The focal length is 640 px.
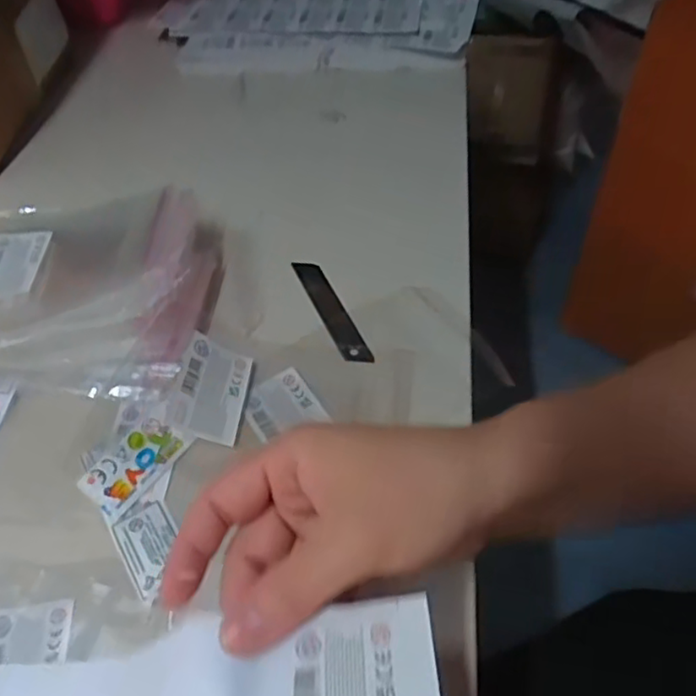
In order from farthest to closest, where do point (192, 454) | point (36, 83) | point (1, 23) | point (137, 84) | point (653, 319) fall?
point (653, 319) > point (137, 84) > point (36, 83) > point (1, 23) > point (192, 454)

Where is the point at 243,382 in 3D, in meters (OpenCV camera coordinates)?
(-0.062, 0.020, 0.375)

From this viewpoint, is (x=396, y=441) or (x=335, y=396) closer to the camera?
(x=396, y=441)

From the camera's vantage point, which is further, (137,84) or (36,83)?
(137,84)

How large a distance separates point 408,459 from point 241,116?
486 millimetres

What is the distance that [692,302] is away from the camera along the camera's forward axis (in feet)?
4.61

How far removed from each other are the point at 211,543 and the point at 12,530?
145mm

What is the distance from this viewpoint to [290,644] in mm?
229

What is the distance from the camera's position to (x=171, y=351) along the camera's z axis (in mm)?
380

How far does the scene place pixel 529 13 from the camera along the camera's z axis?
1.31 m

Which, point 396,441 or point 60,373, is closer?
point 396,441

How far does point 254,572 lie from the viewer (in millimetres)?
251

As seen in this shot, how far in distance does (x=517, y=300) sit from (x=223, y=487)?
4.155 feet

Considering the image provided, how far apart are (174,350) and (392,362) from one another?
0.431 feet

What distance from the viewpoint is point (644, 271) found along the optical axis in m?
1.36

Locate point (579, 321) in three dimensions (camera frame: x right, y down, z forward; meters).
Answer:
(0.521, -0.062, 1.452)

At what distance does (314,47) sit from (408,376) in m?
0.42

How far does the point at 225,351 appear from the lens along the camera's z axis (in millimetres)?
380

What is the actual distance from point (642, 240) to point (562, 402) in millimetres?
1159

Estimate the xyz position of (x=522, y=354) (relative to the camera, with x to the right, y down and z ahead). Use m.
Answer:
(0.404, 0.013, 1.491)

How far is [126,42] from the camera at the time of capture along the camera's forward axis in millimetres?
677

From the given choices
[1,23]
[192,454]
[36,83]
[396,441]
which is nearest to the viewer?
[396,441]

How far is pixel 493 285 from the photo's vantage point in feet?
4.61
